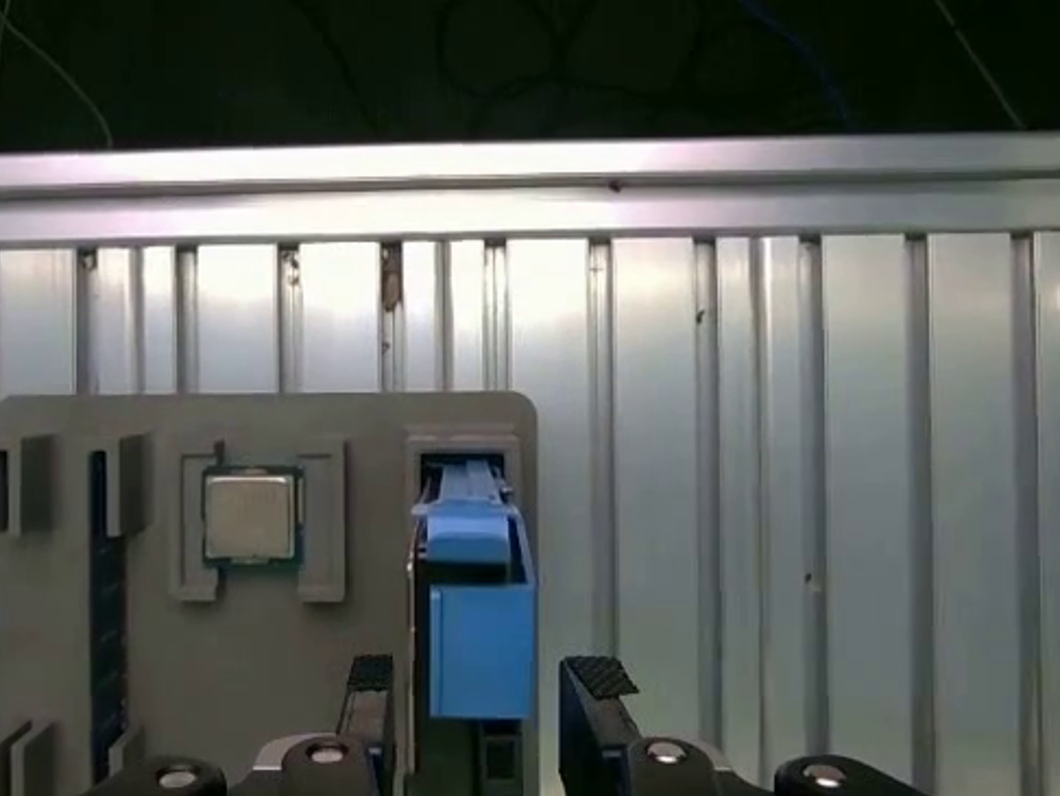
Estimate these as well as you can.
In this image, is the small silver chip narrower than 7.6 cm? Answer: yes
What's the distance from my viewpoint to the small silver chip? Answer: 31.2 cm
